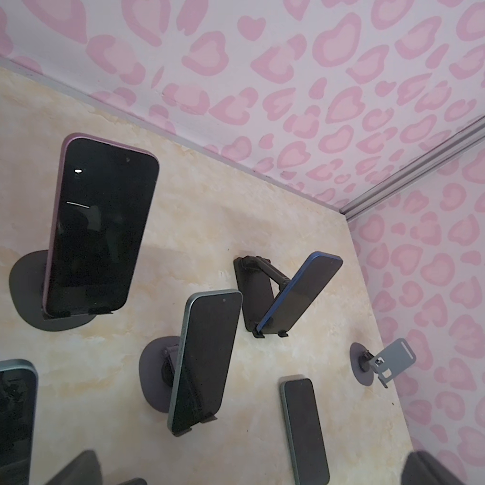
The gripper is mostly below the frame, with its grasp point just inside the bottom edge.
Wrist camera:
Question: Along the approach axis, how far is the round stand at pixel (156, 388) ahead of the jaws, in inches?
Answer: 8.5 inches

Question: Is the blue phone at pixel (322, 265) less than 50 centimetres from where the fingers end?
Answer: yes

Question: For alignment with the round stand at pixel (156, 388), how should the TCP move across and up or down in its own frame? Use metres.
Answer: left: 0.103 metres and down: 0.172 metres

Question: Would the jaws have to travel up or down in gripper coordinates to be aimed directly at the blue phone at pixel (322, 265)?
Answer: down

